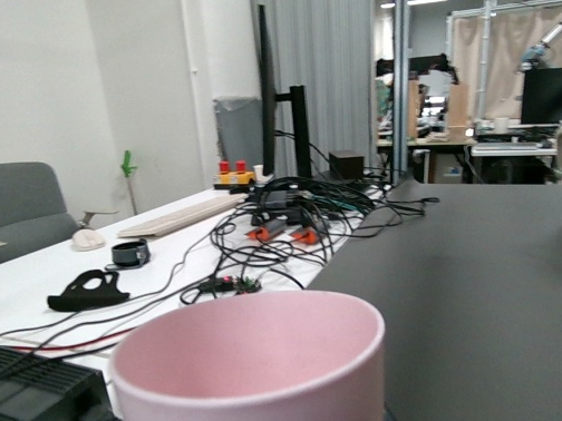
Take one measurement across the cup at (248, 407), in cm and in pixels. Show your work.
Real size ≈ 6.3 cm
Opposite edges: (119, 407), (383, 407)
Size in the image = 383 - 119 = 264 px
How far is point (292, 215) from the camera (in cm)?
105.6
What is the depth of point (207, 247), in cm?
95.8
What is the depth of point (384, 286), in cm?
67.7
